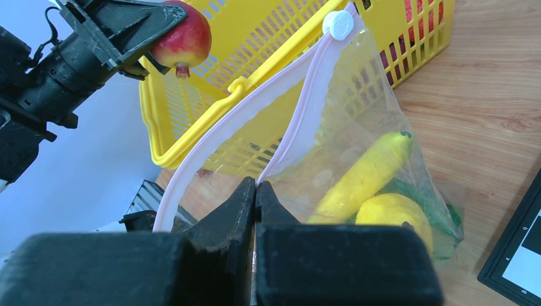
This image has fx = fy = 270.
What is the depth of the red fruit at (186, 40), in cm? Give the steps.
Real size ≈ 5.0 cm
Edge pixels: (164, 35), (210, 47)
Size in the image = sqrt((210 - 164)^2 + (47 - 35)^2) = 48 px
Distance = focal length * real size / size in the image = 270 * 5.0 / 48 = 28.1 cm
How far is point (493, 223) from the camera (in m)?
0.318
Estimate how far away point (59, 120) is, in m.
0.319
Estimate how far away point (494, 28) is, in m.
0.398
